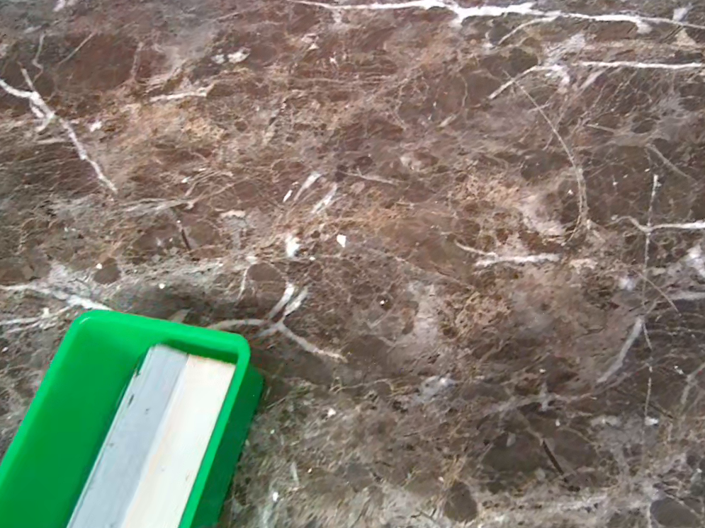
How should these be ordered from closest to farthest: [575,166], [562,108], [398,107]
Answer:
[575,166] < [562,108] < [398,107]

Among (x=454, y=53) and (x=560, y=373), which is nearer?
(x=560, y=373)

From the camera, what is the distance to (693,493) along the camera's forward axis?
189 millimetres

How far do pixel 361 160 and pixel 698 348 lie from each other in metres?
0.226

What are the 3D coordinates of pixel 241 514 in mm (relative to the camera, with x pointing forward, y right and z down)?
(248, -51, 116)

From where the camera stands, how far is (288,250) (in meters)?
0.307

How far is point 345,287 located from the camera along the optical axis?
0.937 feet

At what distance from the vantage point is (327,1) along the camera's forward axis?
0.394 meters

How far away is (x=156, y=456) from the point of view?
22.8 cm

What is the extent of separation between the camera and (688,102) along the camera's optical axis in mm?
272

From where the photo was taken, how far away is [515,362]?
239 millimetres

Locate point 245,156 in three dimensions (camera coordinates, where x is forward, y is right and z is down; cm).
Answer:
(34.7, -6.6, -6.6)

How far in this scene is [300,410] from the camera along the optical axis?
26.2cm

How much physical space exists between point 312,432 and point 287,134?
0.622ft

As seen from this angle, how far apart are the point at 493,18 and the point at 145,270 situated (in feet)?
0.940

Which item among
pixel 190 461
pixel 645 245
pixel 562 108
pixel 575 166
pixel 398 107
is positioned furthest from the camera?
pixel 398 107

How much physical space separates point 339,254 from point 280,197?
5.8 centimetres

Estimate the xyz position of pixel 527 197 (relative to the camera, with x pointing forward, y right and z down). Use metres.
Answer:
(0.277, 0.108, -0.038)

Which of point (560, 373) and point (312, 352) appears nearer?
point (560, 373)

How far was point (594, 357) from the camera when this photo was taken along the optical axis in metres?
0.227

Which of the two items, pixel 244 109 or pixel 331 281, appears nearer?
pixel 331 281

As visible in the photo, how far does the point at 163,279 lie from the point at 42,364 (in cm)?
7.7

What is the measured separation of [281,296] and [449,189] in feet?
0.385
